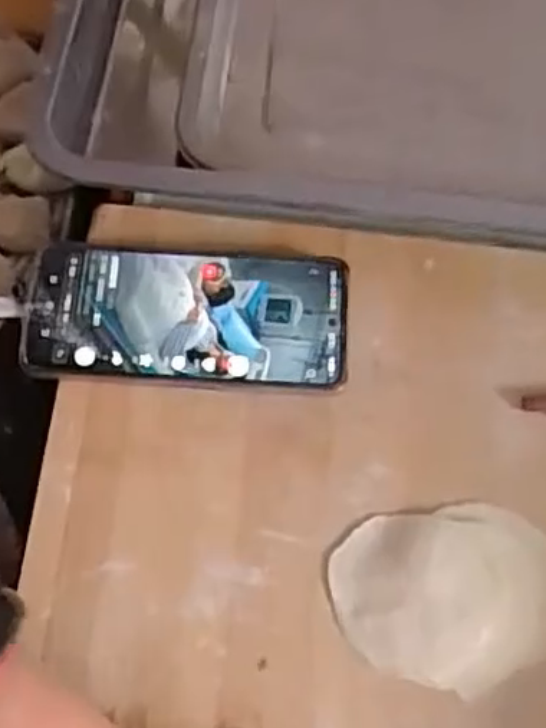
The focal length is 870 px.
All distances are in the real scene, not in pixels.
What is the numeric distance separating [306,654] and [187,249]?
0.22 m

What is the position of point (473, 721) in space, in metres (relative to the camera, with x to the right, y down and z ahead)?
(0.087, 0.158, 0.386)

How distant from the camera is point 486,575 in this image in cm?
40.9

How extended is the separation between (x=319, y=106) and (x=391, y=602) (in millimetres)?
294

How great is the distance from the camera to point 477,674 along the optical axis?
15.44 inches

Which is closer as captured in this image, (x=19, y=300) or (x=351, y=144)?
(x=19, y=300)

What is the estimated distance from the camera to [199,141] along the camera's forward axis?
19.86 inches

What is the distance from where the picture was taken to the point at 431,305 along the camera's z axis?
1.569ft

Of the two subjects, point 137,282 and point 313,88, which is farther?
point 313,88

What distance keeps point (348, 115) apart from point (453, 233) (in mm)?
97

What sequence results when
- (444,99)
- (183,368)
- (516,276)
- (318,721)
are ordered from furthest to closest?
(444,99) > (516,276) > (183,368) > (318,721)

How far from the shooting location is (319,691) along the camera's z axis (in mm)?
388

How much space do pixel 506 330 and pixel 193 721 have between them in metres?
0.26

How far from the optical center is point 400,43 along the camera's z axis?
55.4cm

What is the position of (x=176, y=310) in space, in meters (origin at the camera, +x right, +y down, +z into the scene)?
(-0.051, -0.027, 0.448)

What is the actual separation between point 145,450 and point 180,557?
56mm

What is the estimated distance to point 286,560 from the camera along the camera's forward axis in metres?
0.41

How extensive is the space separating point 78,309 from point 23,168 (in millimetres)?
153

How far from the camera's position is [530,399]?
1.491 ft

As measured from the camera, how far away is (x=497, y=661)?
15.53 inches

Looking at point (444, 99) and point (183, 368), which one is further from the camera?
point (444, 99)

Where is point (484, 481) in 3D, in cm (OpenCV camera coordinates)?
(10.2, 5.8, 43.2)

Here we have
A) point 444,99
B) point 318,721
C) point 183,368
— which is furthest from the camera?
point 444,99
